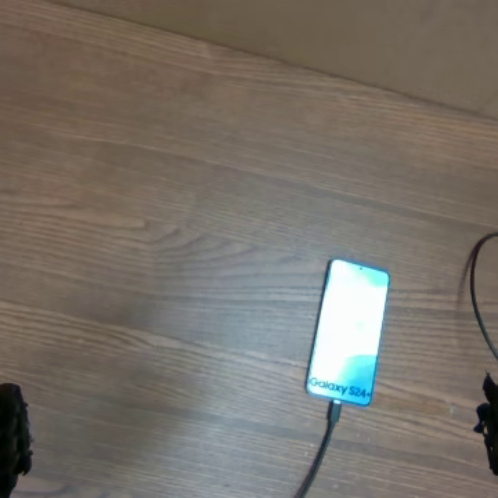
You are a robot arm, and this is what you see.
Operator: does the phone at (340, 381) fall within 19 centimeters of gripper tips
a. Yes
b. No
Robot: b. No
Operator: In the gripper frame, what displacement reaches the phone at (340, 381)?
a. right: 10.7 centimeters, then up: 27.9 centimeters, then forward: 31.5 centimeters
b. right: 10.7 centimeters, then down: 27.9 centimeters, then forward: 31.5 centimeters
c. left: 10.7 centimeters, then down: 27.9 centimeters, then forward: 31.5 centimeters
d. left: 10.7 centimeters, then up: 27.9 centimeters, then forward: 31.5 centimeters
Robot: b. right: 10.7 centimeters, then down: 27.9 centimeters, then forward: 31.5 centimeters
